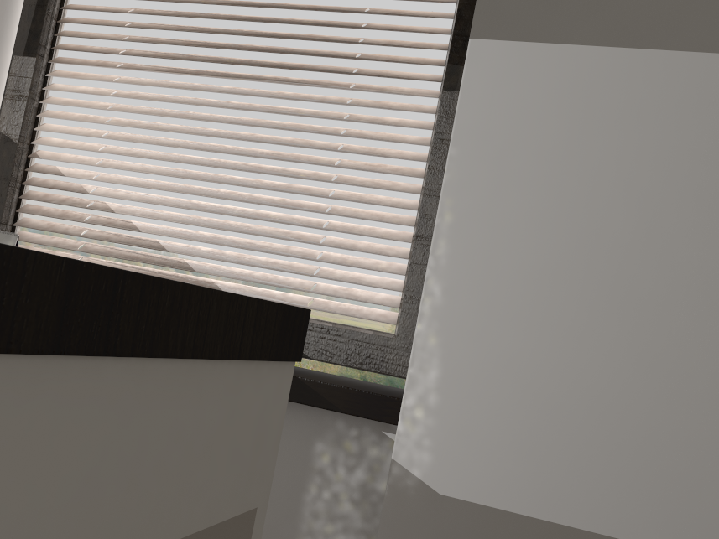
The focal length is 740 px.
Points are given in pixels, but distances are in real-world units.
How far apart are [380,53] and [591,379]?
11.7 m

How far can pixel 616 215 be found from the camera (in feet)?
3.81

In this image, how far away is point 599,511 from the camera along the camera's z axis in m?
1.11

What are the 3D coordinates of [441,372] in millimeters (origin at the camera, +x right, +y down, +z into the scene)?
(135, 169, 1212)

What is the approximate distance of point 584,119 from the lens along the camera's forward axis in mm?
1196

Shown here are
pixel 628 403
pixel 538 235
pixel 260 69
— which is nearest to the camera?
pixel 628 403

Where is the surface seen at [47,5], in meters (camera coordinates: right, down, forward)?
(-0.78, -0.66, 1.90)

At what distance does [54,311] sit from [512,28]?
3.41 feet

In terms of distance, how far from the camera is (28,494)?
1.34 ft

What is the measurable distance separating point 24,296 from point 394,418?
966mm

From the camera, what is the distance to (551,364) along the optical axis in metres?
1.16

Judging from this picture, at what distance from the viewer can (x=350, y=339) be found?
155 cm

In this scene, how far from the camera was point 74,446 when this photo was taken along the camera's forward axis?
440 millimetres

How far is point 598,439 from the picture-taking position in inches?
44.3

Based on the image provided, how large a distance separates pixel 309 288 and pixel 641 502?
2.66 ft

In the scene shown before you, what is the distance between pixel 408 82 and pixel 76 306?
1255 centimetres

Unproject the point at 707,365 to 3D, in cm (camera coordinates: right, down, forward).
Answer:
(52, 14, 109)

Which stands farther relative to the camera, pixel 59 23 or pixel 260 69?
pixel 260 69

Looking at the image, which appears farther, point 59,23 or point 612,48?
point 59,23

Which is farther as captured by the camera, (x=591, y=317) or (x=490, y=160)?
(x=490, y=160)

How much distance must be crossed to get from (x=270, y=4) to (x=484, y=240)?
2.89 feet

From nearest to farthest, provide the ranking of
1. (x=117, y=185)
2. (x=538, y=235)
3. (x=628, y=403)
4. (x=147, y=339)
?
(x=147, y=339)
(x=628, y=403)
(x=538, y=235)
(x=117, y=185)

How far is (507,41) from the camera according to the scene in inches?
49.3
